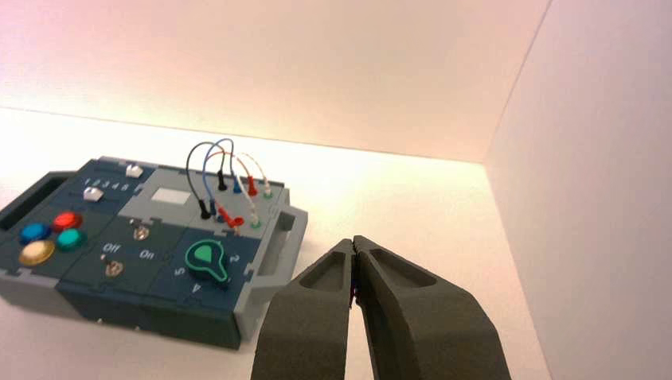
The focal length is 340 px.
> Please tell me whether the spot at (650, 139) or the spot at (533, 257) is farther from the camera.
spot at (533, 257)
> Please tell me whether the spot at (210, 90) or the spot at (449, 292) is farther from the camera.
spot at (210, 90)
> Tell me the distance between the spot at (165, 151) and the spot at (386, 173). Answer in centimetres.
44.4
